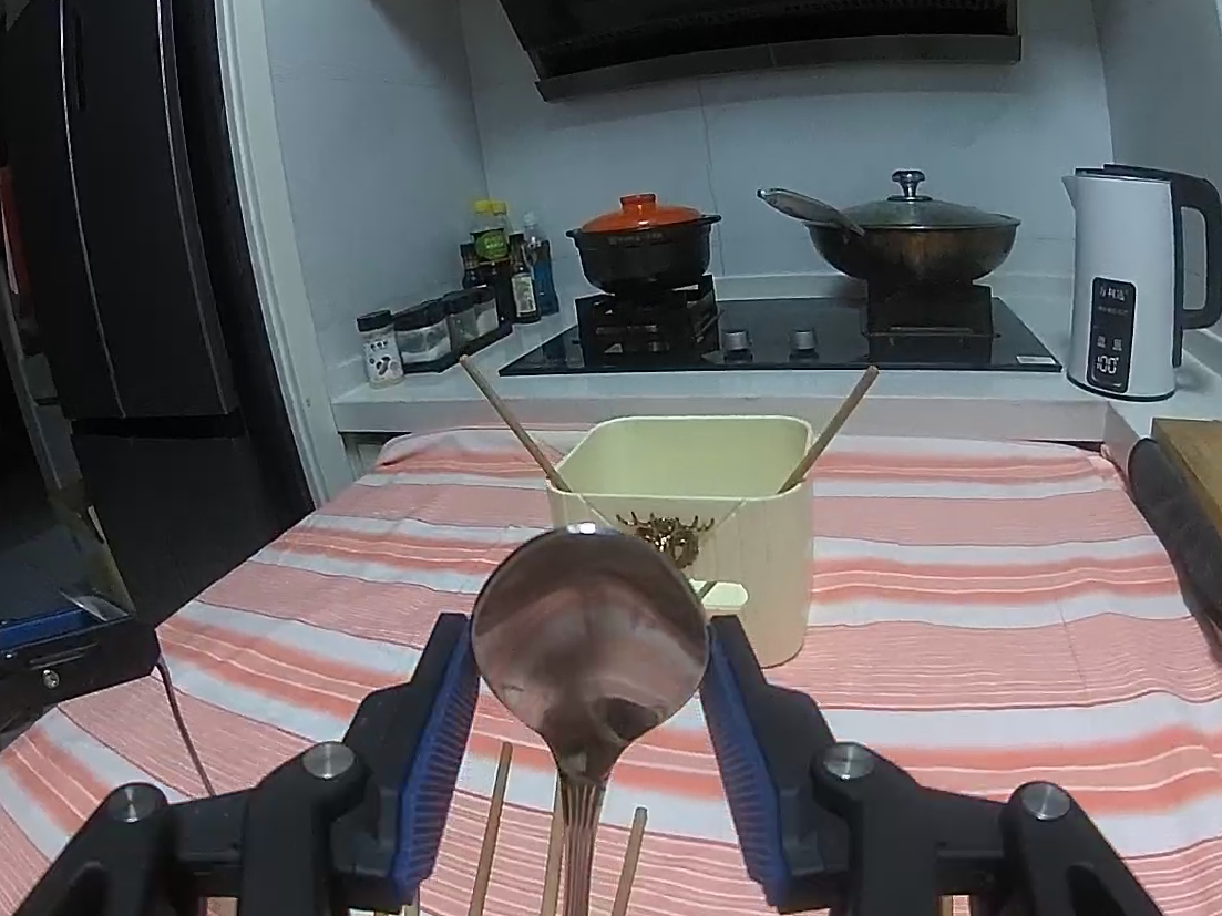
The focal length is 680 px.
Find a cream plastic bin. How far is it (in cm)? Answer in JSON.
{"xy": [736, 455], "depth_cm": 49.4}
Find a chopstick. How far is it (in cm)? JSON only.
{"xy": [495, 810], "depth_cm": 33.3}
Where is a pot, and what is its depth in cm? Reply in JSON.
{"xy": [637, 250], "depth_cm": 97.3}
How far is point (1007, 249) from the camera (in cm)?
77.3
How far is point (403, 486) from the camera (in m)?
0.771
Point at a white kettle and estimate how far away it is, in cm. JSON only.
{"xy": [1129, 316], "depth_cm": 52.3}
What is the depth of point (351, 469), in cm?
102.5
